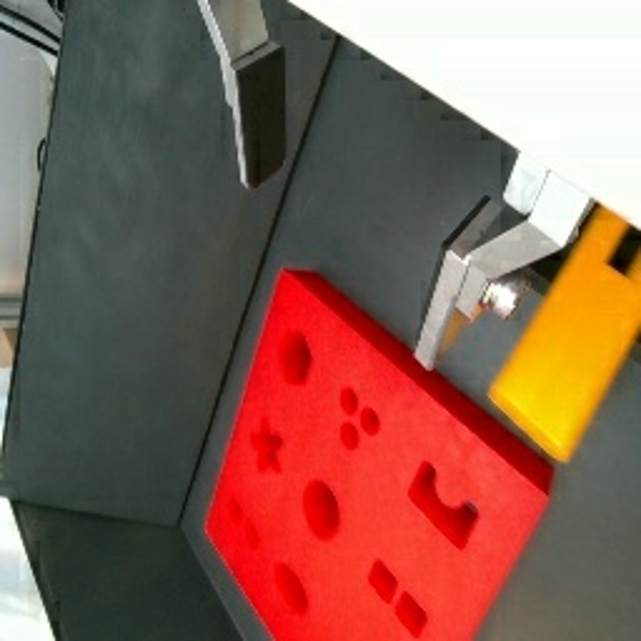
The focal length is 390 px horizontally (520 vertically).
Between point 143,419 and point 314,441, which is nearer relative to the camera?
point 314,441

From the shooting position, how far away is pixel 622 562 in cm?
24.5

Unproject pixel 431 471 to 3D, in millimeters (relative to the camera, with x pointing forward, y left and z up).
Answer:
(299, -91, -86)

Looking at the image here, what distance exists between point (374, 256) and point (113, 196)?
245 millimetres

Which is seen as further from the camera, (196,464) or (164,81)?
(196,464)

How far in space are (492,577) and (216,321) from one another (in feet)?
1.008

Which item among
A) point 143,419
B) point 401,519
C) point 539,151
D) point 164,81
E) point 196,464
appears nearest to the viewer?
point 539,151

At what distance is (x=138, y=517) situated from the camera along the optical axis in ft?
1.639

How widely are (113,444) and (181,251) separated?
20.1cm

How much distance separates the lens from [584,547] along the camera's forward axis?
257 millimetres

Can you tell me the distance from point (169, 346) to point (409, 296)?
0.854ft

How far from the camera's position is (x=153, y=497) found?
0.493 meters

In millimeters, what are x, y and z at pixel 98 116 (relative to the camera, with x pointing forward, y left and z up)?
(341, 188, 136)

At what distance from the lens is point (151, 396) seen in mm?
444

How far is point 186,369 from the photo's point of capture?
0.439 meters

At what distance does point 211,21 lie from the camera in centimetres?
13.9

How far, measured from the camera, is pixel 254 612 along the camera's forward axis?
1.437 ft

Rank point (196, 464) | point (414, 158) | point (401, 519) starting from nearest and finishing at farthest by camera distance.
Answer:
point (401, 519) < point (414, 158) < point (196, 464)

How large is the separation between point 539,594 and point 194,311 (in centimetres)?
35.4

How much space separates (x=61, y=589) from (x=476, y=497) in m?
0.444

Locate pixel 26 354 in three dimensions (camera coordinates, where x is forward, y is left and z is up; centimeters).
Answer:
(40.6, 30.0, -2.4)

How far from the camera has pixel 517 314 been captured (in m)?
0.276

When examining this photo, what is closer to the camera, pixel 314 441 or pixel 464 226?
pixel 464 226
